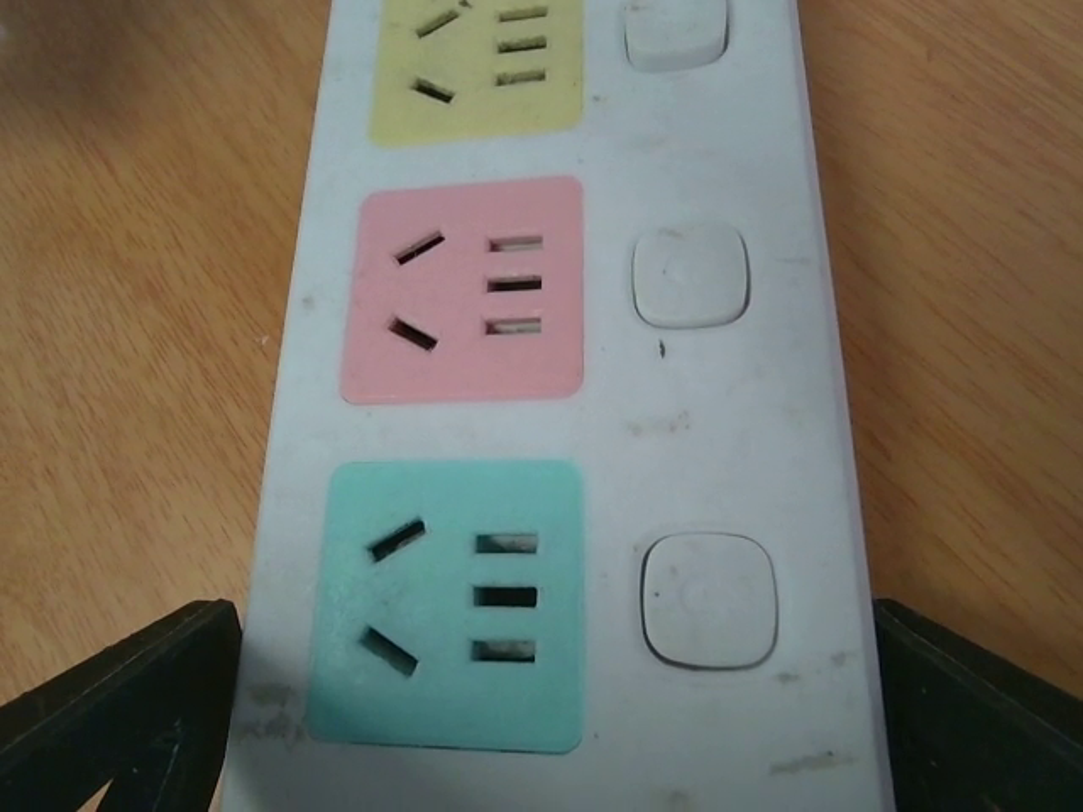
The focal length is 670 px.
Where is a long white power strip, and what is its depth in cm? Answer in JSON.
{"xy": [562, 579], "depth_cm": 7.9}
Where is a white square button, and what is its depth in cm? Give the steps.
Position in the image: (689, 269)
Opposite edges: (633, 274), (748, 274)
Size in the image = 748 - 633 = 115 px
Actual size: about 1.5 cm
Depth = focal length * actual size / size in the image = 670 * 1.5 / 115 = 8.7 cm
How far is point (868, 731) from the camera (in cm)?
7.0
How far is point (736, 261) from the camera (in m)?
0.088
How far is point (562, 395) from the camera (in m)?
0.086
